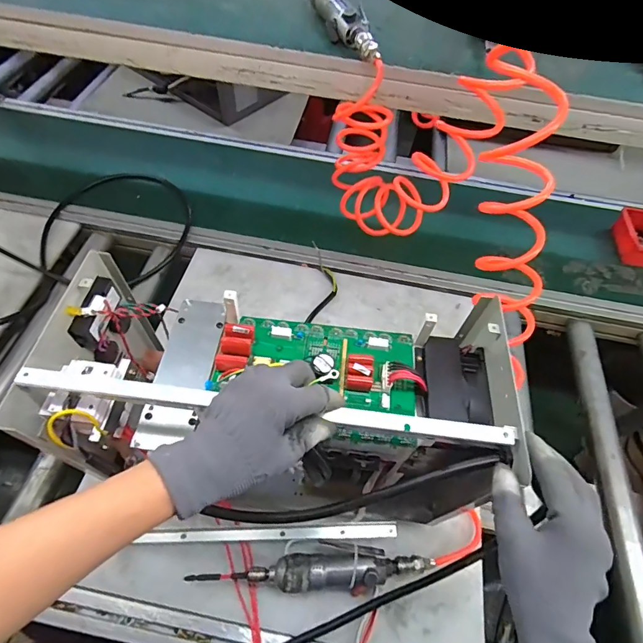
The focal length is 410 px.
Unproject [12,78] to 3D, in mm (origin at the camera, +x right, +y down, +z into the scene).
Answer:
(-990, -780, 1272)

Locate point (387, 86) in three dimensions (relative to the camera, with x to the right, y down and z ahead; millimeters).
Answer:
(93, -332, 553)

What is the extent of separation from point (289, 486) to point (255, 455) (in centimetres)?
33.7

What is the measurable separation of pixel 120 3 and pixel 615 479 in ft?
3.98

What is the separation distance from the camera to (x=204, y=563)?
0.57 meters

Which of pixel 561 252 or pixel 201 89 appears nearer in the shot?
pixel 561 252

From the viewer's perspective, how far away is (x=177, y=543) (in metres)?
0.57

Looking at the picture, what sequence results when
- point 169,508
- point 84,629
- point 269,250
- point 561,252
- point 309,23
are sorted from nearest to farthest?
point 169,508
point 84,629
point 309,23
point 269,250
point 561,252

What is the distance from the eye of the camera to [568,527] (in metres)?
0.31

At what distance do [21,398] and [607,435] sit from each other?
84.9 centimetres

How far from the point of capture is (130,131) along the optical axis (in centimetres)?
111.7

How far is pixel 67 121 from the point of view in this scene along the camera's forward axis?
113.1cm

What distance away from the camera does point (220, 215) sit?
93.0 cm

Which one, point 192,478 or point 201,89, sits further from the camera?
point 201,89

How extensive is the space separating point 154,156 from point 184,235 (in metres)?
0.39

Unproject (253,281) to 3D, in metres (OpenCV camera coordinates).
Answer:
(-0.137, -0.083, 0.820)

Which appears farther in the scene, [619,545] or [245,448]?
[619,545]

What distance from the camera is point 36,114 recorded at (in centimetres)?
113.8

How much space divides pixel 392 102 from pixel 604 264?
666mm

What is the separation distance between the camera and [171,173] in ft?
3.52

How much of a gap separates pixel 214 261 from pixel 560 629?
29.15 inches

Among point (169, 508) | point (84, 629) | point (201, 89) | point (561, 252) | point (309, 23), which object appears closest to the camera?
point (169, 508)

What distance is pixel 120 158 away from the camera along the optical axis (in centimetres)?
110.3
